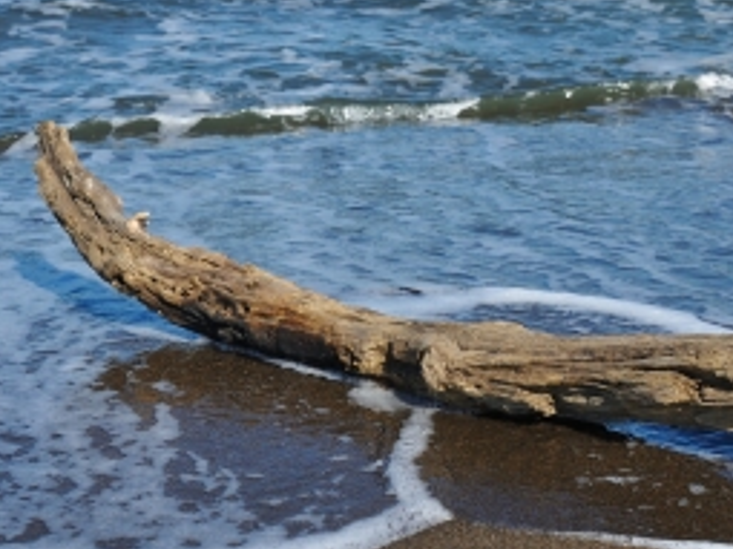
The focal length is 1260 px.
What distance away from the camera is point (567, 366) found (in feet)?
14.6

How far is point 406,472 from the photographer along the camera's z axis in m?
4.49

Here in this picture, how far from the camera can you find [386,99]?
35.6 ft

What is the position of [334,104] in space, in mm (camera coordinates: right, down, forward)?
(-265, -1417, 10455)

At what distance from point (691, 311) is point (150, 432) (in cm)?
257

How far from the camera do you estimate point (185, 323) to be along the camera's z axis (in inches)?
216

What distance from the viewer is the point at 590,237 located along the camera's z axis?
711 cm

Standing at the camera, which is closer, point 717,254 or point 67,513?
point 67,513

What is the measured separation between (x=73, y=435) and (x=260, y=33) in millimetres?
9397

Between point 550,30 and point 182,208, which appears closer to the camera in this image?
point 182,208

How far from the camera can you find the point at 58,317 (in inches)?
240

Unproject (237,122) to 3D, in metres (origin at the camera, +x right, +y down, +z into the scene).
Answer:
(-1.03, -1.22, 9.99)

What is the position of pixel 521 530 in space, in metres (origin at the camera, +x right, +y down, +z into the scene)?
(0.49, 0.81, 4.08)

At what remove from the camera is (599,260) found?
6.70 m

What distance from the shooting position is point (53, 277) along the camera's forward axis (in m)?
6.65

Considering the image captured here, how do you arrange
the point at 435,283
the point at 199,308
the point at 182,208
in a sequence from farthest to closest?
the point at 182,208
the point at 435,283
the point at 199,308

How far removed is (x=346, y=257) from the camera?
683 centimetres

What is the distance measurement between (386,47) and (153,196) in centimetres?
543

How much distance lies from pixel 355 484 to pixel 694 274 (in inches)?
107

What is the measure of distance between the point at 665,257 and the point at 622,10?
9.15m

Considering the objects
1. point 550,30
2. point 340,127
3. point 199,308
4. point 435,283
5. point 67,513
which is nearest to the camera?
point 67,513

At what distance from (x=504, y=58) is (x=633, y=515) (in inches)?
349

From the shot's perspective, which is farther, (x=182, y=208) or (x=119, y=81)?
(x=119, y=81)
